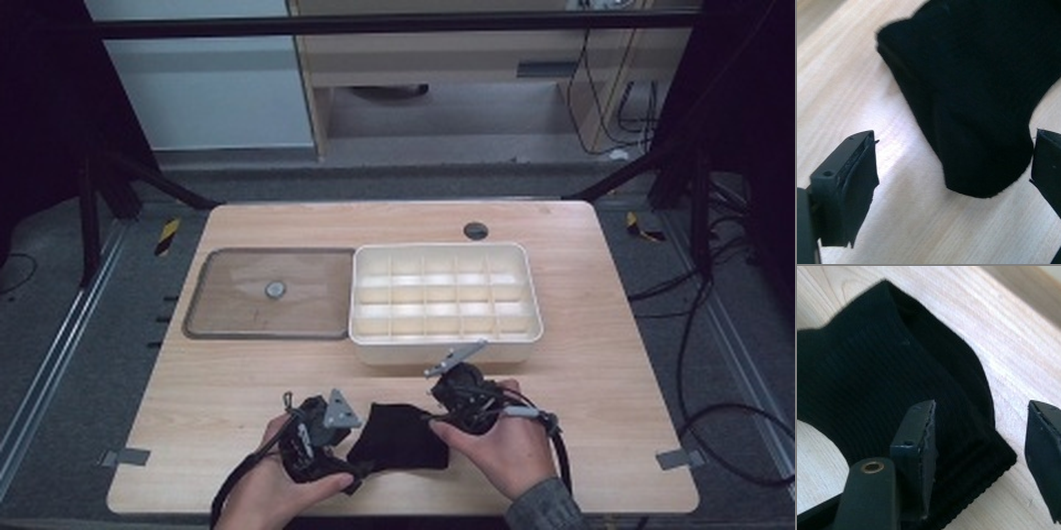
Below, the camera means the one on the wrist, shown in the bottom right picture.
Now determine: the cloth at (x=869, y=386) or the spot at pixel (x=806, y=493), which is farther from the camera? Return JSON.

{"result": "spot at pixel (x=806, y=493)"}

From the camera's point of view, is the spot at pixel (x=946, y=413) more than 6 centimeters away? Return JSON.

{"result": true}

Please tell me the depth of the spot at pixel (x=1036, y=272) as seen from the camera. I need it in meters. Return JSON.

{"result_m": 0.169}

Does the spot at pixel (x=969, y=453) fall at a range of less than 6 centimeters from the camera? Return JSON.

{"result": false}

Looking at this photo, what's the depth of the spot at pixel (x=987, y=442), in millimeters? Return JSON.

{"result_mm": 130}

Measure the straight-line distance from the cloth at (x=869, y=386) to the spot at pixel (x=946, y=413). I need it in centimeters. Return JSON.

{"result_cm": 4.0}

